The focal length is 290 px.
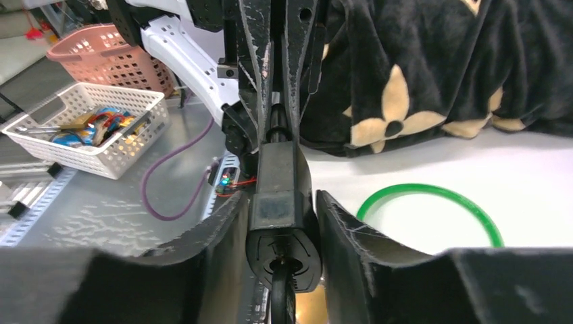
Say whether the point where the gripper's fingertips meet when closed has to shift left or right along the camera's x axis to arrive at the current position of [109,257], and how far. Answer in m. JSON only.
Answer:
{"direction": "left", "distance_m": 0.020}

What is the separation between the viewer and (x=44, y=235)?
514mm

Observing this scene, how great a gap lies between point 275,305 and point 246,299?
310 millimetres

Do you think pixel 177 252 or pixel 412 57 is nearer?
pixel 177 252

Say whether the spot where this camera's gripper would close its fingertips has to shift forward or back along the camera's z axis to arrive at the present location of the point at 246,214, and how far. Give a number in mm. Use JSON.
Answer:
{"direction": "back", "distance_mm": 24}

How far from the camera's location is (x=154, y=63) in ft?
2.404

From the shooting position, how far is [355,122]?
46.1cm

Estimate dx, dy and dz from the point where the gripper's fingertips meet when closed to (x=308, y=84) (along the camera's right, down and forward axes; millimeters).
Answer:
(19, -75, 66)

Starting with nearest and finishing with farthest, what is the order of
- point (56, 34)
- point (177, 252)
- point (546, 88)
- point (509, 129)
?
point (177, 252), point (546, 88), point (509, 129), point (56, 34)

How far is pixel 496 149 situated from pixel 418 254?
53.7 centimetres

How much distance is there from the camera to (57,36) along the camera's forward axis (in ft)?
12.535

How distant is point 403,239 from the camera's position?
40.4cm

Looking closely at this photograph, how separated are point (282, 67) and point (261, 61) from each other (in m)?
0.013

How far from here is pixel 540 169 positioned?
450 mm

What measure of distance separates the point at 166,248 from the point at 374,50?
0.437 meters

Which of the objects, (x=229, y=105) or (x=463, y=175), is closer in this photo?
(x=229, y=105)

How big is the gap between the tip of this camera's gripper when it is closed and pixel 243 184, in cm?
37.5

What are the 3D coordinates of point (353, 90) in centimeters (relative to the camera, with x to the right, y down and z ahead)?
(10.8, -11.5, 46.2)

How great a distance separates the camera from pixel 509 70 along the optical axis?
0.424 m

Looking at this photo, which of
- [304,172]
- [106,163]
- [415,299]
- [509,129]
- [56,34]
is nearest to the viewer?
[415,299]

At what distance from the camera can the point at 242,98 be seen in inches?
8.22

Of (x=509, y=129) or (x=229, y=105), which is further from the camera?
(x=509, y=129)

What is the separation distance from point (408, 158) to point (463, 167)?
0.085 m

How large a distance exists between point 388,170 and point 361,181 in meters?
0.051

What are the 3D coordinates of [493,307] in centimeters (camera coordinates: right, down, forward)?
(2.2, 1.5, 3.1)

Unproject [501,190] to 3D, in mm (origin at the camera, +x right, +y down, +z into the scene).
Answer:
(324, 42, 434)

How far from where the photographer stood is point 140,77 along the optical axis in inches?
28.89
